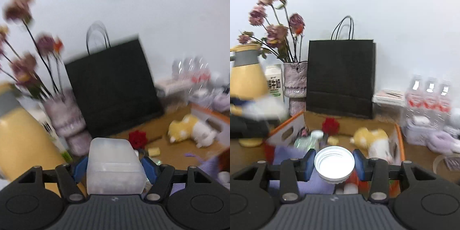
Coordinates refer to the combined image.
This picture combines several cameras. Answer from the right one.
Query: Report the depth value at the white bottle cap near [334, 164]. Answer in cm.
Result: ~12.5 cm
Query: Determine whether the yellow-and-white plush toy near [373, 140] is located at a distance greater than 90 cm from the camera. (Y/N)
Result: N
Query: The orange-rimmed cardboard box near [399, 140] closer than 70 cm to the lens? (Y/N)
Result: Y
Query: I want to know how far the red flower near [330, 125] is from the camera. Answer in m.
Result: ~0.487 m
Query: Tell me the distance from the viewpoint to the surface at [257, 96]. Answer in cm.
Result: ~37.8 cm
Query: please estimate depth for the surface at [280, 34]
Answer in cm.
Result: ~43.8 cm
